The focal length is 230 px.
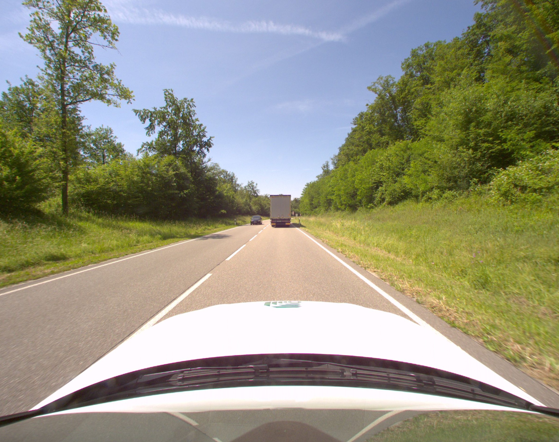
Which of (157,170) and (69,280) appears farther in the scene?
(157,170)

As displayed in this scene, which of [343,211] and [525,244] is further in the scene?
[343,211]

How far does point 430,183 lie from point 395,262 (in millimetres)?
10890

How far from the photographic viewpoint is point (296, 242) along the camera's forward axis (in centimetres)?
1254

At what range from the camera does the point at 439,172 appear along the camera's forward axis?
14.4 metres

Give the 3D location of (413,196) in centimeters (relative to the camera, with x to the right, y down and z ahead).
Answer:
(1078, -197, 1839)

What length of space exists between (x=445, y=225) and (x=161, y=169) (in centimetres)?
2541

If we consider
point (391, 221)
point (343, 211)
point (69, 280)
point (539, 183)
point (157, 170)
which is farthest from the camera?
point (343, 211)

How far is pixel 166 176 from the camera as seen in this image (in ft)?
78.3

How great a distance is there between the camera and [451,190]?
13.8 meters

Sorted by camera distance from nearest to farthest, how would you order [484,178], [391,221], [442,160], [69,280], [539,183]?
[69,280] < [539,183] < [484,178] < [442,160] < [391,221]

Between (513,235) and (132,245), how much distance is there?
635 inches

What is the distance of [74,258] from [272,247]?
7.83m

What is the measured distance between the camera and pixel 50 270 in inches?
259

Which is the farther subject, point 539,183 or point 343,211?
point 343,211

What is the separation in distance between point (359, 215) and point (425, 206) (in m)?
9.05

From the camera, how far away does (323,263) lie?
7.16m

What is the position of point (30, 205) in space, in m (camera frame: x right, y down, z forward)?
(-14.12, -0.89, 12.97)

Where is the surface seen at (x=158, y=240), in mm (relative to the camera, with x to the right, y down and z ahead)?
(-7914, 1272, 14993)

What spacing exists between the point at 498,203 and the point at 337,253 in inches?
291

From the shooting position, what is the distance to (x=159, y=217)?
26.5 meters

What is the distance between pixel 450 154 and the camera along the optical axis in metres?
13.5

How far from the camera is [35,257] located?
7814 mm
